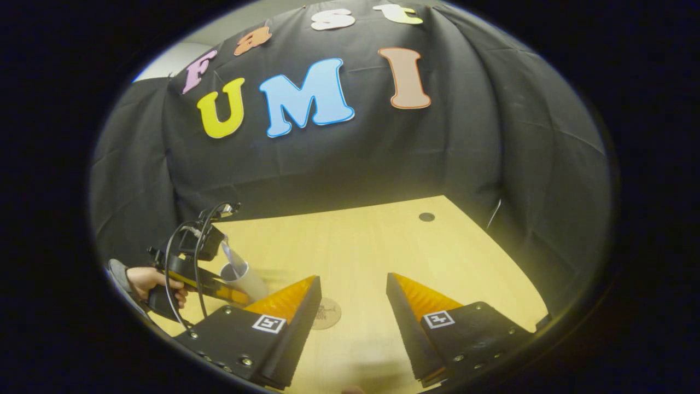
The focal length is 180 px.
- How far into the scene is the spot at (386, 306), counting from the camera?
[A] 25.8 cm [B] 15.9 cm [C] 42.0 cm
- [A]
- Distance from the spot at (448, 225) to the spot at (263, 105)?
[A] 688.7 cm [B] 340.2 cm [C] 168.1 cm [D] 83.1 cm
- [D]
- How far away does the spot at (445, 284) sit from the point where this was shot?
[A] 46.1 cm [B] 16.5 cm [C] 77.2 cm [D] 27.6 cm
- [D]
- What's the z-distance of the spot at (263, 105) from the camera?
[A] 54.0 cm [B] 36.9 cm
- [A]
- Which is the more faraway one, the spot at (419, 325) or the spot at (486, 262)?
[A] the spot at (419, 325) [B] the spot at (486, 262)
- [B]
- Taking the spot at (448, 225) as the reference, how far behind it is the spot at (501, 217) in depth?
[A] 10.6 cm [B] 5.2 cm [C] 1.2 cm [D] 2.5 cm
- [A]
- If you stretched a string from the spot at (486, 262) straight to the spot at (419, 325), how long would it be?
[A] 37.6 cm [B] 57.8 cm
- [A]
